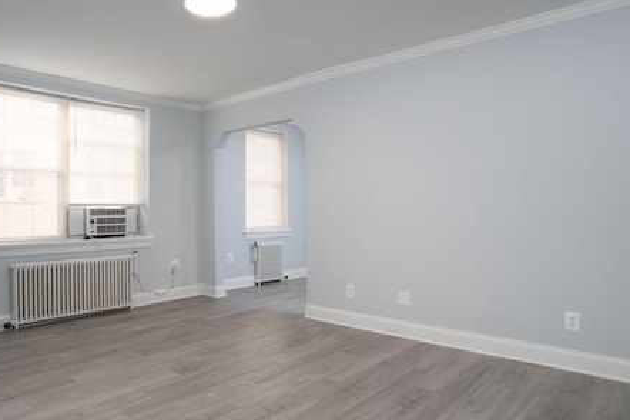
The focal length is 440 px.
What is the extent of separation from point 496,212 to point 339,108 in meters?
1.90

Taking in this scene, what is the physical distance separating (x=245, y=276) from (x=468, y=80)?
14.3 ft

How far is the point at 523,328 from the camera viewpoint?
11.9ft

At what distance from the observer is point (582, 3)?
3.36 metres

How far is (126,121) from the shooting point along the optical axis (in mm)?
5486

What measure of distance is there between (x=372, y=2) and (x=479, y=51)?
1185 mm

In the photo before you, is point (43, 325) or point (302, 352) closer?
point (302, 352)

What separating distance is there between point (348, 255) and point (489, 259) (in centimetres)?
140

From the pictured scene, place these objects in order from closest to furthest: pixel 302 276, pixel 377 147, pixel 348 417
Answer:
1. pixel 348 417
2. pixel 377 147
3. pixel 302 276

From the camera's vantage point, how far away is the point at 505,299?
3.71 m

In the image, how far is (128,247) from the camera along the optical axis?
535 cm

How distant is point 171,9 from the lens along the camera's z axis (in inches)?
124

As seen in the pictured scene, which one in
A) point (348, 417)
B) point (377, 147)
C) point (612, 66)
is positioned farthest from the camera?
point (377, 147)

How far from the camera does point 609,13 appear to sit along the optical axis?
3.32 meters

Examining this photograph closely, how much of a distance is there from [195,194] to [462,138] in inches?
148

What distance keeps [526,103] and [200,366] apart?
3302 millimetres

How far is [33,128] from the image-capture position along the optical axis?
4613 mm

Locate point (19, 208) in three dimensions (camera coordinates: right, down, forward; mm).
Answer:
(-3223, -15, 4502)

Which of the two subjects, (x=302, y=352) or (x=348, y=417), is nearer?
(x=348, y=417)

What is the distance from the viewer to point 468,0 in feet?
10.6

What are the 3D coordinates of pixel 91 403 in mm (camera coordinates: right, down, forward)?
(-1436, 1246, 2663)

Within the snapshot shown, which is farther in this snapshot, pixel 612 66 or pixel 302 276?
pixel 302 276

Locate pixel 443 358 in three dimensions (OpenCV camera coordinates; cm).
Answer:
(105, 122, 368)
